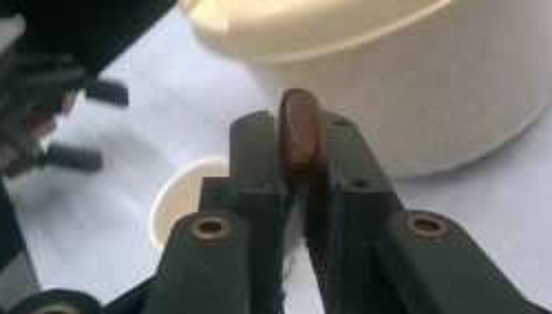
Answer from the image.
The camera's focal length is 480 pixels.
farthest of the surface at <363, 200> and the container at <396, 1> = container at <396, 1>
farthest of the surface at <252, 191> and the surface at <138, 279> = surface at <138, 279>
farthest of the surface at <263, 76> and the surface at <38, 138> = surface at <38, 138>
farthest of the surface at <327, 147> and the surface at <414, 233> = surface at <327, 147>
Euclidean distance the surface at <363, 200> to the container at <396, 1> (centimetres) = 11.7
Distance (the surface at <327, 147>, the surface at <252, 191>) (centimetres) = 2.1
